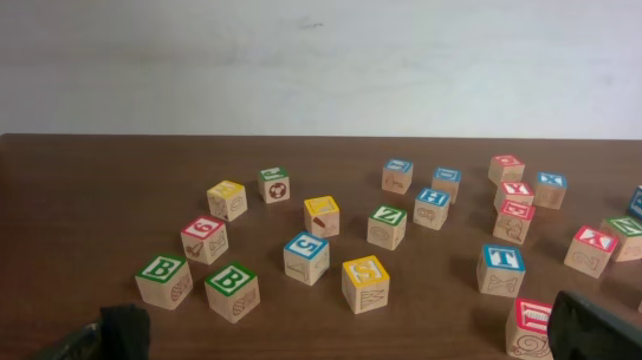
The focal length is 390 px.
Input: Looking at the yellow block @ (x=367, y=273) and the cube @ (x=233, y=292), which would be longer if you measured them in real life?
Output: the cube
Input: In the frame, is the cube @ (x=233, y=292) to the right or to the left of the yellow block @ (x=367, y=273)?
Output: left
